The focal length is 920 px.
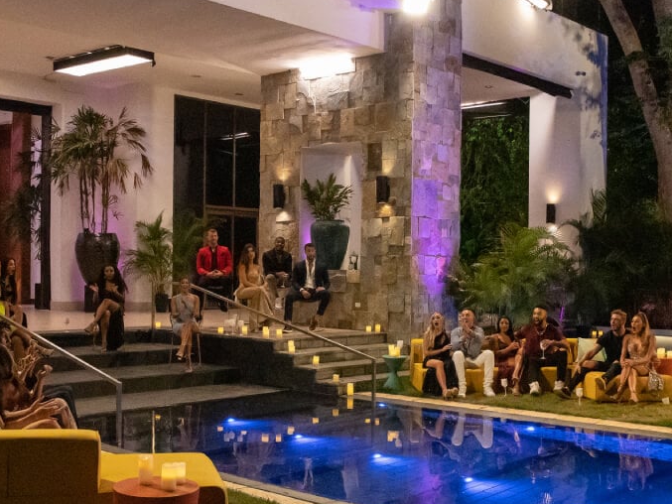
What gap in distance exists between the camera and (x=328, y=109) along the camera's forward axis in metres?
13.6

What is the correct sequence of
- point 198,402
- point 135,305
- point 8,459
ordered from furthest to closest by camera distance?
point 135,305
point 198,402
point 8,459

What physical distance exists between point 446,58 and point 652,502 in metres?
8.32

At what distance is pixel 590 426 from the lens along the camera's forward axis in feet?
27.9

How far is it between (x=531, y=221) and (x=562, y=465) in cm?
975

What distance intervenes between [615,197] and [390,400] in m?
6.79

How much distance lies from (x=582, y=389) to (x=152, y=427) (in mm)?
4580

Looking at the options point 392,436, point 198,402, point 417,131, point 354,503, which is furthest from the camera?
point 417,131

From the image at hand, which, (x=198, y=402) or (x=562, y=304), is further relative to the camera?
(x=562, y=304)

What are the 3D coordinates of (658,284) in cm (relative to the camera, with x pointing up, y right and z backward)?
(-52, 524, -1478)

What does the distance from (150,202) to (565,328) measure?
7.18 m

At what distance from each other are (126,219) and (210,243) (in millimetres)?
2672

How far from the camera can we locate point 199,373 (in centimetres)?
1109

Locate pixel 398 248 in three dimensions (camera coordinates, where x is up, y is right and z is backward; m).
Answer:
(0.04, 0.87, -12.79)

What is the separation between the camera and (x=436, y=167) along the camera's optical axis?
13105 millimetres

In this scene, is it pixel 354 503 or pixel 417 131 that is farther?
pixel 417 131

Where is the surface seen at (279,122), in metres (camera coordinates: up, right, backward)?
(1.98, -0.87, -14.30)

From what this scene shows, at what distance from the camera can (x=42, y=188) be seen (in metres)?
16.0

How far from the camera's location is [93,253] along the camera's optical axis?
14.5m

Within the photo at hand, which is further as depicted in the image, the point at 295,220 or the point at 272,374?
the point at 295,220

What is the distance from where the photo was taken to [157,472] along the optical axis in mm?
5349

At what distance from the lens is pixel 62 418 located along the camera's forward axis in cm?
595

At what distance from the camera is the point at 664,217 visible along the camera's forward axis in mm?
15280
